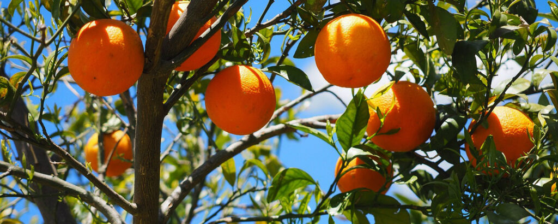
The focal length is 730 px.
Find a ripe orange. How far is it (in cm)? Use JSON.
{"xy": [352, 51], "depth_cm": 70.7}
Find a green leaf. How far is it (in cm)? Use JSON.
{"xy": [353, 122], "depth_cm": 80.9}
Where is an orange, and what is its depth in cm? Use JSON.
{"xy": [106, 57], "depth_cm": 67.4}
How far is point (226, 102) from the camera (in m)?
0.74
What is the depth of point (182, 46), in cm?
70.4
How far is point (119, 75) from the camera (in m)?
0.67
